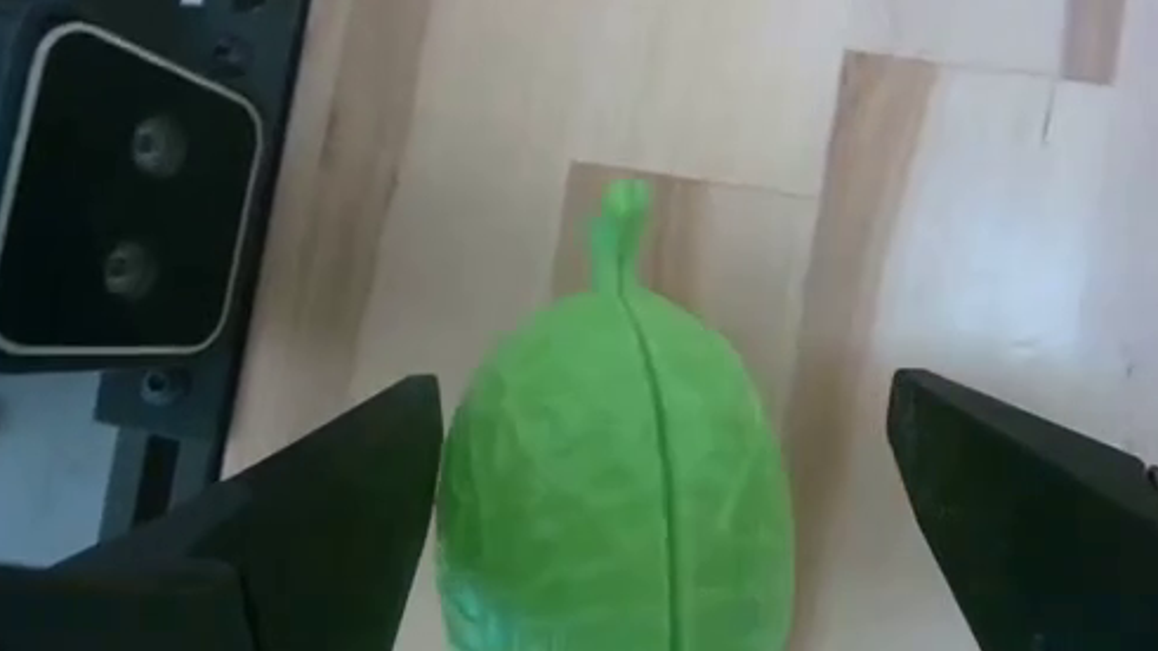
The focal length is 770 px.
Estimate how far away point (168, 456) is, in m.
0.139
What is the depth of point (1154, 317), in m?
0.121
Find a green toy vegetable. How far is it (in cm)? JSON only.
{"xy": [616, 489], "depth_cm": 9.2}
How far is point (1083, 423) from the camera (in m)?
0.122
